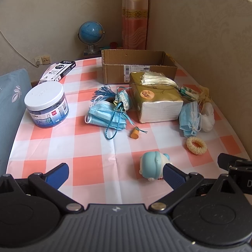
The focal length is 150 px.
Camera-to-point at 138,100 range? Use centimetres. The camera sees the point at 138,100 at a depth of 30.3 cm.
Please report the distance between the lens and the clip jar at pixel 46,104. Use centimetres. From the viewpoint of this photo, the clip jar at pixel 46,104 is 26.1 cm away.
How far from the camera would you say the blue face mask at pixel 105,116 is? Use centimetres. The distance between the lens and the blue face mask at pixel 105,116 is 28.2 cm.
